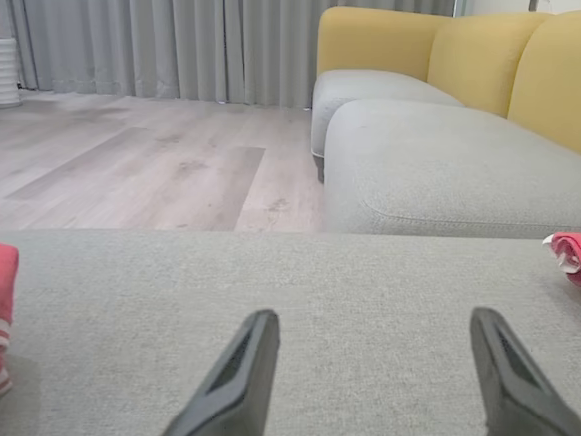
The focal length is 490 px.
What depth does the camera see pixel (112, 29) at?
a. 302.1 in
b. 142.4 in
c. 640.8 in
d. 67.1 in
b. 142.4 in

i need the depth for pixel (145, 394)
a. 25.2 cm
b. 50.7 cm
a. 25.2 cm

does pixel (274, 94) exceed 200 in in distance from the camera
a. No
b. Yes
a. No

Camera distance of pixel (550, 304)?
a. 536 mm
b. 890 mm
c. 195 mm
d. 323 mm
d. 323 mm

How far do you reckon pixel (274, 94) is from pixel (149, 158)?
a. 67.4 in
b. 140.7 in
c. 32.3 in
a. 67.4 in

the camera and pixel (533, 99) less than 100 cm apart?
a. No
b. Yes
a. No

